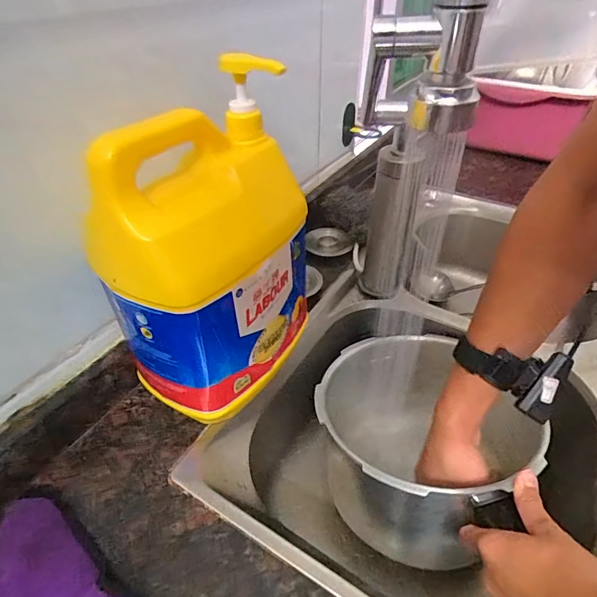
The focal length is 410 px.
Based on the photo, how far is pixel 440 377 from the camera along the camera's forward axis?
62.2 centimetres

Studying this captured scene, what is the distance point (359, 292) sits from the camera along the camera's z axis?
630 mm

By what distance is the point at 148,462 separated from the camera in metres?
0.41

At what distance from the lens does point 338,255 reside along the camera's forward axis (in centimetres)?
68.6

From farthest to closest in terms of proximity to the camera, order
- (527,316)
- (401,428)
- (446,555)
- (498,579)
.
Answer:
(401,428)
(446,555)
(527,316)
(498,579)

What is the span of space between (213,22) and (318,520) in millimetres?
631

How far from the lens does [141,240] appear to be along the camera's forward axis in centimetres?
29.2

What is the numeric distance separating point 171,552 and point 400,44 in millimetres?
440

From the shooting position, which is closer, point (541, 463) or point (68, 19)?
point (68, 19)

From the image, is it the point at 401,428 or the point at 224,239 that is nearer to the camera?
the point at 224,239

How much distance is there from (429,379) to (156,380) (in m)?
0.41

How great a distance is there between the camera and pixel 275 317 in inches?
16.25

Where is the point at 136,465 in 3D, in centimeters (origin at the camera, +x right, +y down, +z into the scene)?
(-16.2, 16.7, 41.0)

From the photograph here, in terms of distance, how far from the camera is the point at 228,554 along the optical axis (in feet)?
1.15

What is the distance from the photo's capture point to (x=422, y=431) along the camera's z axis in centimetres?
62.9

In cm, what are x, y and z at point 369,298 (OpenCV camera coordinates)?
(11.0, 0.0, 63.1)

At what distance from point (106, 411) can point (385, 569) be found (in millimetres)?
395

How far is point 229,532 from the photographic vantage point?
363 millimetres

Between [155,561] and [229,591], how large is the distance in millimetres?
69

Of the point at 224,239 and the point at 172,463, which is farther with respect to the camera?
the point at 172,463

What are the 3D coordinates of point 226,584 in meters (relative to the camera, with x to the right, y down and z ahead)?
(-0.058, 0.232, 0.332)

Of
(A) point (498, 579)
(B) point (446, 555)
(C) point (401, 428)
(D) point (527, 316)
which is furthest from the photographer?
(C) point (401, 428)

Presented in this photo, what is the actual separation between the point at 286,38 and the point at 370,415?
57.9 cm
